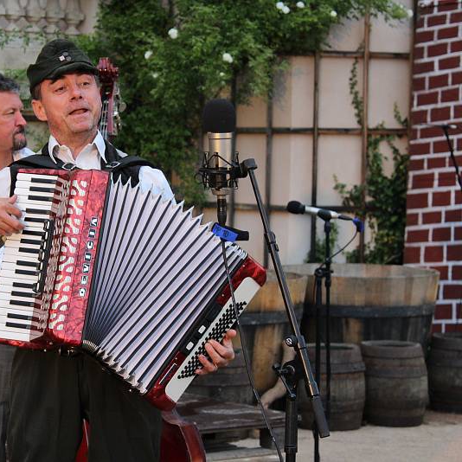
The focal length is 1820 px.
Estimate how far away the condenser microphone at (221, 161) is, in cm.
559.2
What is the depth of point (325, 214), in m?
8.312
